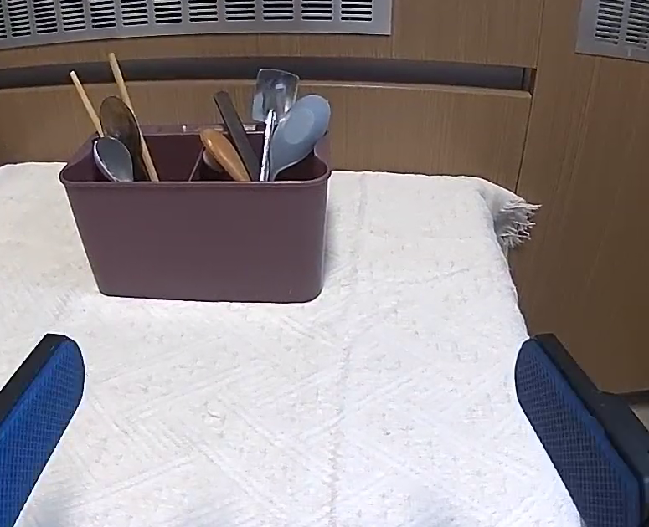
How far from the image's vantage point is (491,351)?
1.117ft

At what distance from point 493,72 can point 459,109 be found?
0.05 metres

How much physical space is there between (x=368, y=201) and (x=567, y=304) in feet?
1.13

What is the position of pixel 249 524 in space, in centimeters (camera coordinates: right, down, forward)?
(-3.7, 13.9, 24.5)

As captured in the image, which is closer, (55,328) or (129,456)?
(129,456)

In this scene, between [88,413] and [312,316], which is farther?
[312,316]

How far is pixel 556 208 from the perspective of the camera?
0.55 meters

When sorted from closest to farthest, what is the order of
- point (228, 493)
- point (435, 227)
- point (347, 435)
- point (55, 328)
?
1. point (228, 493)
2. point (347, 435)
3. point (55, 328)
4. point (435, 227)

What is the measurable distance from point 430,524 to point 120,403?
0.648ft

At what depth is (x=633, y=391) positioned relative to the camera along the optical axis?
0.77m

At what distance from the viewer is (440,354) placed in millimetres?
339

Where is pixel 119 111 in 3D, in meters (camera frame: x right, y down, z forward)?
(-0.155, -0.112, 0.355)

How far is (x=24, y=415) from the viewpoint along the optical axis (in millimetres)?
82

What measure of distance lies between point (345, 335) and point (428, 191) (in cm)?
20.7

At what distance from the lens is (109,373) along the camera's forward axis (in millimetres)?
320

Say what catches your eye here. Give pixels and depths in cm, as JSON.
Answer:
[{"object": "grey spoon", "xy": [302, 130], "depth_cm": 35.5}, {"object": "brown plastic utensil caddy", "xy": [202, 235], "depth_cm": 33.3}, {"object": "white towel", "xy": [269, 423], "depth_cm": 29.7}]

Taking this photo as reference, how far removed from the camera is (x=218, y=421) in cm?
29.7

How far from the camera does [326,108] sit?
14.28 inches
